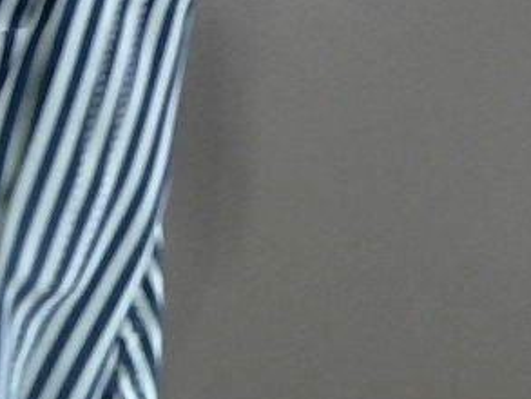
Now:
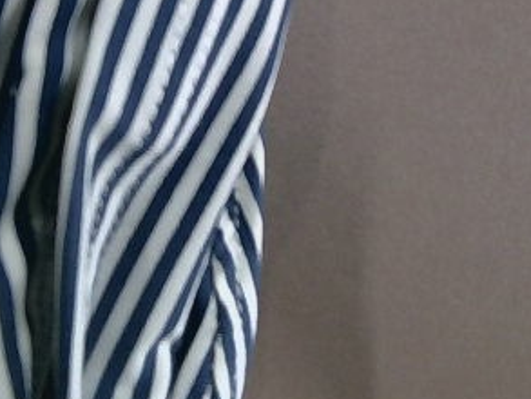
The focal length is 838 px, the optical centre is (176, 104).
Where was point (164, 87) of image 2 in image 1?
[64, 249]
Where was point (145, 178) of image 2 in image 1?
[57, 310]
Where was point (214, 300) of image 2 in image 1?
[118, 396]
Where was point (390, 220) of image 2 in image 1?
[268, 325]
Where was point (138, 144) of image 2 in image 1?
[46, 290]
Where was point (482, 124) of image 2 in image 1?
[348, 244]
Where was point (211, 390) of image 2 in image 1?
out of view
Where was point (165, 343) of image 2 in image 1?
out of view
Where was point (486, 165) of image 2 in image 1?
[351, 278]
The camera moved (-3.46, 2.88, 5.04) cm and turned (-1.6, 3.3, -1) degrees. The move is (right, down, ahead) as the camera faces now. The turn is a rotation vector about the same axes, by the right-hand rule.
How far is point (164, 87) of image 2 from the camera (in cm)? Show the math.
In image 1: (64, 249)
Lens distortion: small
With the camera's turn undone = (64, 249) rotated by (1.6, -3.3, 1) degrees = (13, 224)
Shift in x = 13 − 164 = -151 px
Pixels from centre = 13 − 176 = -163 px
Depth = (focal length × move right − pixels from centre × move ahead) ÷ shift = (838 × (-3.46) − (-163) × 5.04) ÷ (-151) = (-2899.48 − (-821.52)) ÷ (-151) = -2077.96 ÷ (-151) = 13.8 cm
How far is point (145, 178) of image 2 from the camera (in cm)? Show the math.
In image 1: (57, 310)
Lens distortion: small
With the camera's turn undone = (57, 310) rotated by (1.6, -3.3, 1) degrees = (5, 285)
Shift in x = 5 − 145 = -140 px
Pixels from centre = 5 − 176 = -171 px
Depth = (focal length × move right − pixels from centre × move ahead) ÷ shift = (838 × (-3.46) − (-171) × 5.04) ÷ (-140) = (-2899.48 − (-861.84)) ÷ (-140) = -2037.64 ÷ (-140) = 14.6 cm
